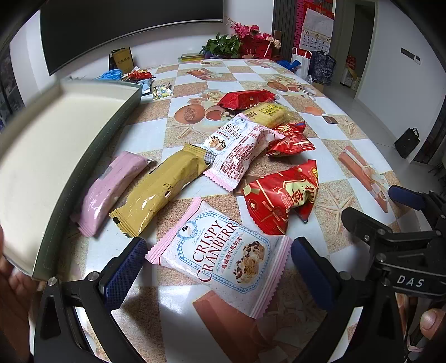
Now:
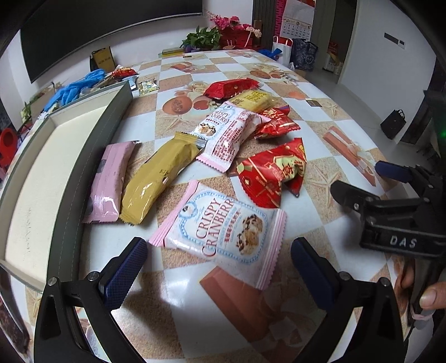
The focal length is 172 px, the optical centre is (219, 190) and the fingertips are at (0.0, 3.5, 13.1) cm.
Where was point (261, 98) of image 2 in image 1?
[277, 113]
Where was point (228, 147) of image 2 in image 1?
[237, 164]
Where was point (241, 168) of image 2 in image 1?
[248, 190]
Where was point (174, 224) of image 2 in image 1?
[171, 243]
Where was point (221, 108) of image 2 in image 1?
[233, 121]
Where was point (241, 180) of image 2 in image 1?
[247, 203]
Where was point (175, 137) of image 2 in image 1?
[184, 148]
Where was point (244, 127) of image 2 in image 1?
[256, 143]
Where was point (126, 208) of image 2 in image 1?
[125, 217]
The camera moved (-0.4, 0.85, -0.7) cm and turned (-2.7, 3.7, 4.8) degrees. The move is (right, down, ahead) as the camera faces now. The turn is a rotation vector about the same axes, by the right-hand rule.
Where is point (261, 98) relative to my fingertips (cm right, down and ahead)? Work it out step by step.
In image 1: (277, 113)
Lens distortion: too large to triangulate
Depth by eye ~ 18.8 cm
Right of the camera ~ 5.3 cm
Down from the camera ~ -11.4 cm
Offset = (right, down, depth) - fingertips = (5.3, -11.4, 18.8) - (0.0, 3.5, 13.1) = (5.3, -14.9, 5.7) cm
Would the fingertips close on that exact spot? no
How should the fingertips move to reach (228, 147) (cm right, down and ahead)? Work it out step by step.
In image 1: (237, 164)
Lens distortion: small
Without the rotation = (237, 164) rotated by (2.7, -3.7, -4.8) degrees = (223, 155)
Disparity in y = 155 - 147 = 8 px, too small to triangulate
Depth by eye ~ 14.0 cm
Right of the camera = (x - centre x) * depth / focal length = (228 - 219) * 14.0 / 172 = 0.7 cm
Down from the camera = (y - centre y) * depth / focal length = (147 - 190) * 14.0 / 172 = -3.5 cm
Offset = (right, down, depth) - fingertips = (0.7, -3.5, 14.0) - (0.0, 3.5, 13.1) = (0.7, -7.0, 0.9) cm
Would the fingertips close on that exact spot? no
